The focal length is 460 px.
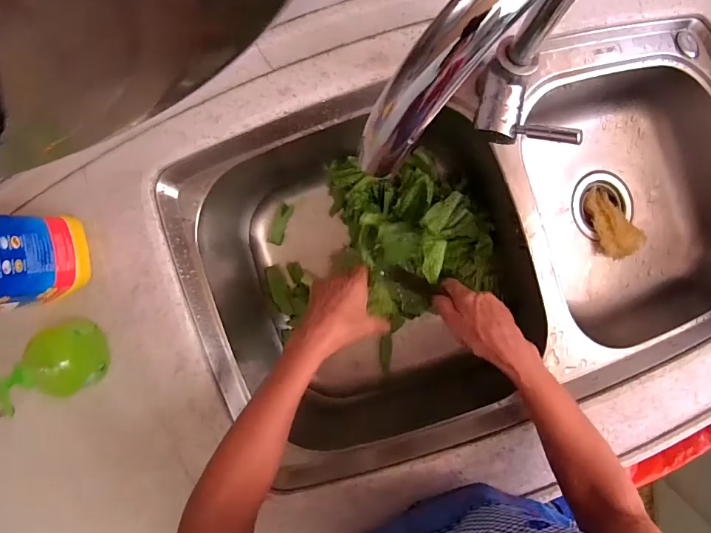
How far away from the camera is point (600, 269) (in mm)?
625

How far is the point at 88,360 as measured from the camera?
0.453 metres

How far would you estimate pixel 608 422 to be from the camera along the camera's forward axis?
442 mm

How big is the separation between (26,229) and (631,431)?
0.711 m

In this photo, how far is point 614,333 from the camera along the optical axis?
2.009 feet

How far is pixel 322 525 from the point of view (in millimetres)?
474

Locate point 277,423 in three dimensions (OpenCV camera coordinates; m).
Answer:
(-0.073, 0.144, 0.398)

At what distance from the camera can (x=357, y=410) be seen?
56.9 centimetres

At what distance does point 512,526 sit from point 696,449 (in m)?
0.564

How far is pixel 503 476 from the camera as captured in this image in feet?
1.471

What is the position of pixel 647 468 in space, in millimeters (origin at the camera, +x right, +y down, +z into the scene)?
(464, 322, 563)

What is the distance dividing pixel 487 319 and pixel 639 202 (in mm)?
397

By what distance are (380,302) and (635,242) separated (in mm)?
413

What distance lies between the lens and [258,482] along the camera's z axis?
14.57 inches

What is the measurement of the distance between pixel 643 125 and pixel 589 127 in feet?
0.314

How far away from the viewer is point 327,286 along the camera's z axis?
48.3 cm

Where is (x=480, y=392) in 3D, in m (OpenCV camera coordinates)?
(0.161, 0.164, 0.558)

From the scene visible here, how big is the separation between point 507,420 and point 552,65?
1.346 ft
